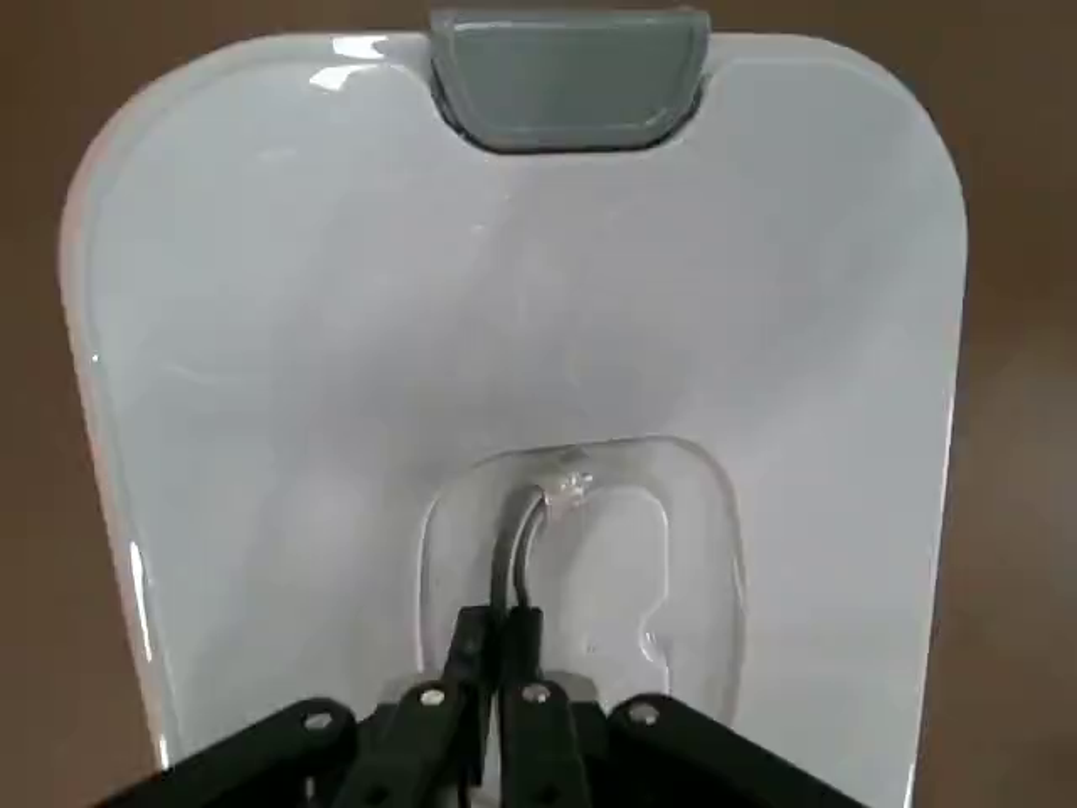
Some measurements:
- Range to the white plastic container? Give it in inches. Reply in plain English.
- 6.3 in from the camera.
